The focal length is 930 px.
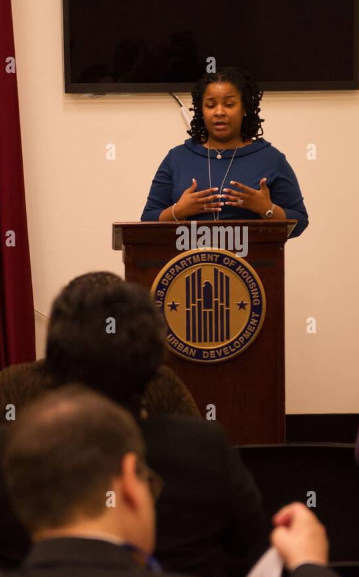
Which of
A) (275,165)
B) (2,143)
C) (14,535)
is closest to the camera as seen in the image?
(14,535)

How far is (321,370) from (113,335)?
380cm

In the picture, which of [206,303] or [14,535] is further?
[206,303]

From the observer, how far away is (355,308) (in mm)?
5182

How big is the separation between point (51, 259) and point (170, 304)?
2170mm

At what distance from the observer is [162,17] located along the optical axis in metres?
5.01

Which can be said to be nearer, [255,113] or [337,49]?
[255,113]

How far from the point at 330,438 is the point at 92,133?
84.3 inches

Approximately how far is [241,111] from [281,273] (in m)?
0.91

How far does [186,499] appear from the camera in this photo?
148 cm

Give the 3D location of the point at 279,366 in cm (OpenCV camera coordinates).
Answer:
(35, 27, 322)

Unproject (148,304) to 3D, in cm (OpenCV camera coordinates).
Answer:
(-5, 3, 163)

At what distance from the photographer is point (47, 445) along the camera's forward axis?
3.41 ft

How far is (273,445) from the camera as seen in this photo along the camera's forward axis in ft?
6.66

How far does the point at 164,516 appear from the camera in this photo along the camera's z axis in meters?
1.49

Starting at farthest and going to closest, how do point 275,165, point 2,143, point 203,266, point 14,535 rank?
1. point 2,143
2. point 275,165
3. point 203,266
4. point 14,535

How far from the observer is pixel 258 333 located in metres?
3.19

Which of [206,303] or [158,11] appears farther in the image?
[158,11]

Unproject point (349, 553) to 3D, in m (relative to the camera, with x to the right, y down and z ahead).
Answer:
(0.38, 0.59, 2.08)

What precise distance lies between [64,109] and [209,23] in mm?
920

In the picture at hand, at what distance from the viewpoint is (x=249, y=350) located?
320 centimetres

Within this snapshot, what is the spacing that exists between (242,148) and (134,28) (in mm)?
1571

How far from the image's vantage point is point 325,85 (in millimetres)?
5032
